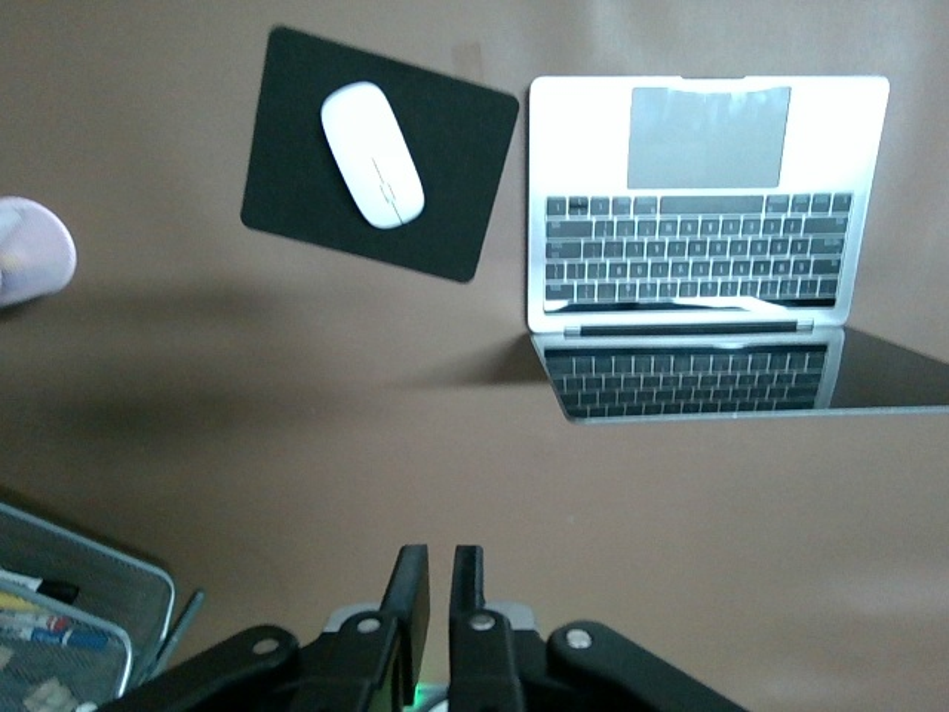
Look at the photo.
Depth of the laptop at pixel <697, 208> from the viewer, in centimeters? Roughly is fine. 50
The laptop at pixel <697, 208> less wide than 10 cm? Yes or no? no
